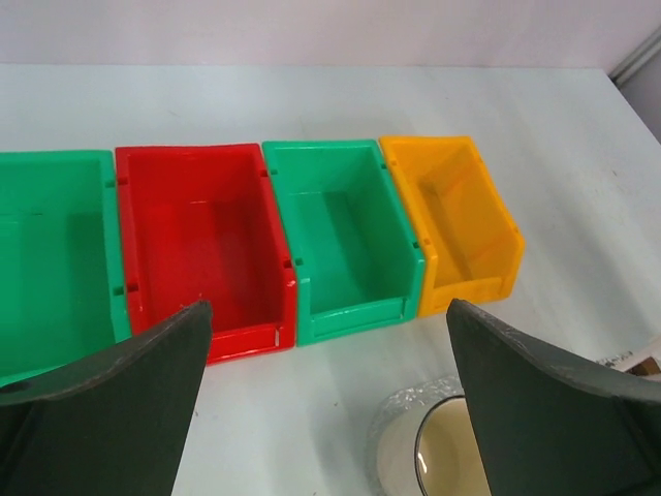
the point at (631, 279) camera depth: 54.4 centimeters
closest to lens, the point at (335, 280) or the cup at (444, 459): The cup at (444, 459)
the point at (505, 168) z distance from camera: 56.9 centimeters
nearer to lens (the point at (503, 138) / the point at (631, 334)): The point at (631, 334)
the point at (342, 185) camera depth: 45.6 centimeters
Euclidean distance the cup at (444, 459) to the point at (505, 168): 39.8 centimeters
